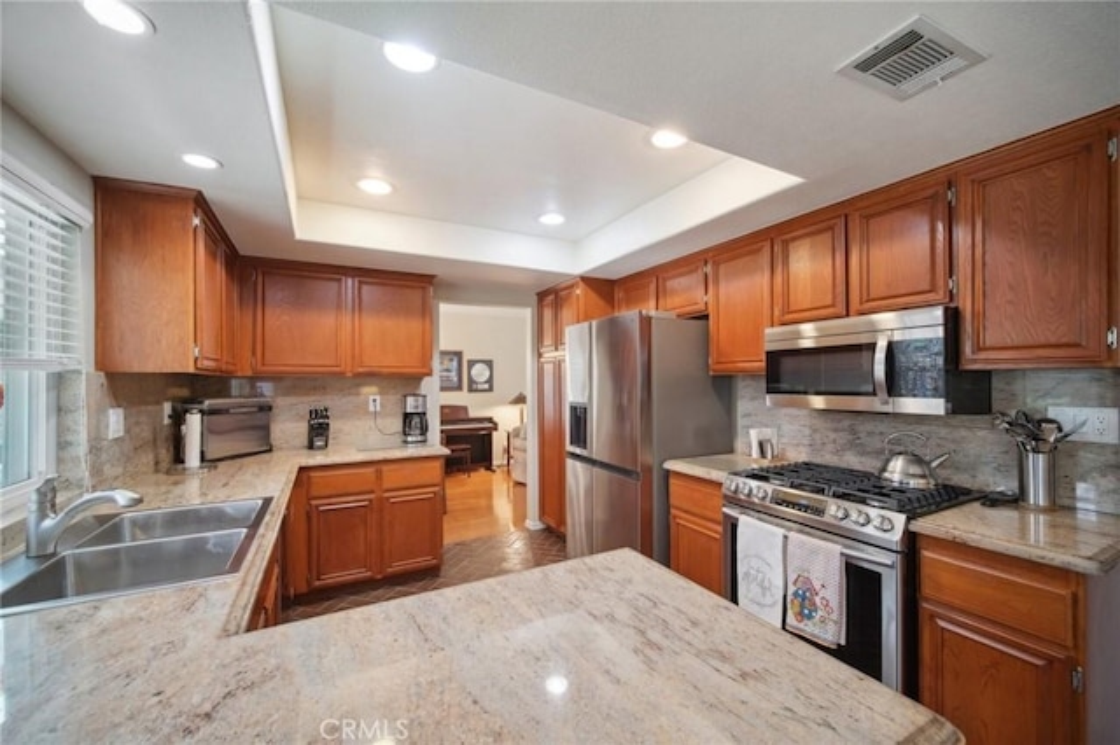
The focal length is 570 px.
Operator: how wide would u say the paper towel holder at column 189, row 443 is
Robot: About 13 centimeters
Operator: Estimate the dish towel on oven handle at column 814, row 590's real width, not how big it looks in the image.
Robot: About 23 centimeters
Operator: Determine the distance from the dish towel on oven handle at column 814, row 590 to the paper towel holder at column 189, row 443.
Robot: About 303 centimeters
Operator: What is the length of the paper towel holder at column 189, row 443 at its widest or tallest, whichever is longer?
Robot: About 33 centimeters
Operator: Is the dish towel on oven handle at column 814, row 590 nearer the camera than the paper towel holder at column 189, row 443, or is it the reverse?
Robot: The dish towel on oven handle
